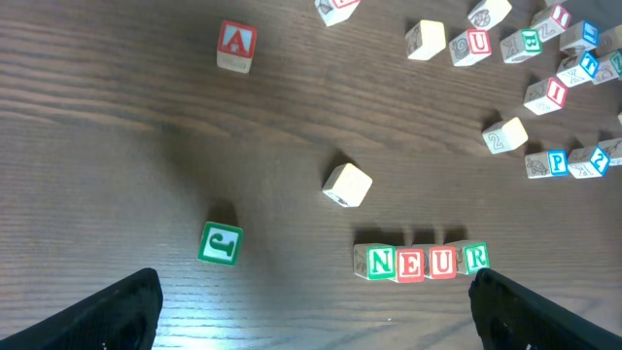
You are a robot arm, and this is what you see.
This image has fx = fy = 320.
Please give the horizontal and the vertical move that line up the jaws with the pale-sided cube at (x=426, y=42). Reply in plain English.
=> Go 12.0 cm right and 5.2 cm up.
How far away from the viewer does the green cube at (x=221, y=241) sit? Reply in plain English.
=> Maybe 25.0 cm.
How much reach is still needed along the approach axis to get level with the pale-sided cube at (x=426, y=42)? Reply in plain English.
=> The pale-sided cube at (x=426, y=42) is 29.3 cm ahead.
The green cube at (x=221, y=241) sits on which side of the fingers, left or right? Reply in plain English.
=> Looks like left.
